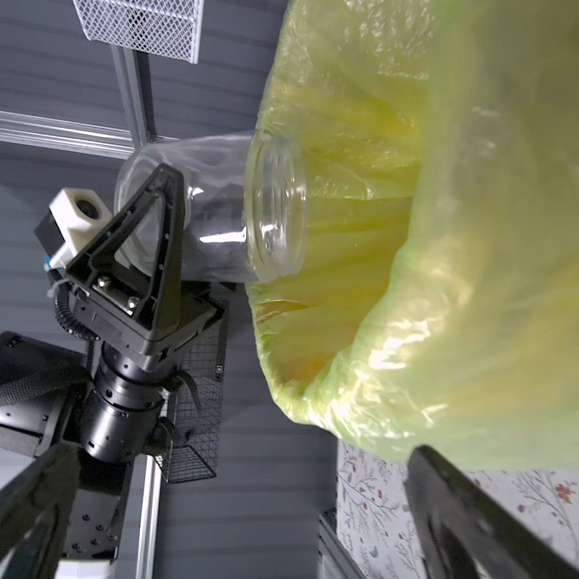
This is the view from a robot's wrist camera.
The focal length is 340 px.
Is the jar at (244, 175) within 30 millimetres of the gripper's line of approach? Reply YES or NO.
Answer:
NO
Is the yellow-green bag at (518, 328) within 30 millimetres of the gripper's line of approach? Reply YES or NO.
Answer:
NO
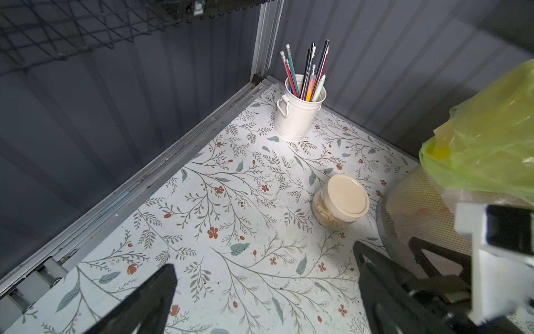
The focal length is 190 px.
Is the teal pen at (292, 68) within 50 millimetres of the gripper's line of approach? Reply YES or NO.
Answer:
NO
